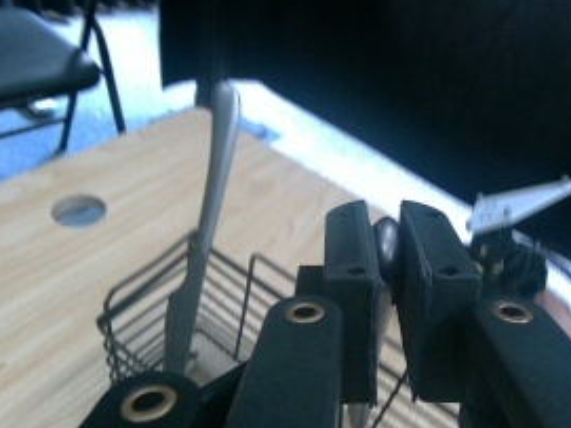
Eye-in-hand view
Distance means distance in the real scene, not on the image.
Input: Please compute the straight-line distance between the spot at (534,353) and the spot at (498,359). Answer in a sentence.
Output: It comes to 0.5 cm.
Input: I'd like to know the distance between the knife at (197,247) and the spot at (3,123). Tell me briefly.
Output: ~154.1 cm
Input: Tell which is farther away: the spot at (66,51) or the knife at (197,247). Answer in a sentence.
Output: The spot at (66,51) lies farther out.
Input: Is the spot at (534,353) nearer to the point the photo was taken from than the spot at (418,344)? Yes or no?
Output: Yes.
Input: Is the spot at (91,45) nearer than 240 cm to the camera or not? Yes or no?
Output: Yes.
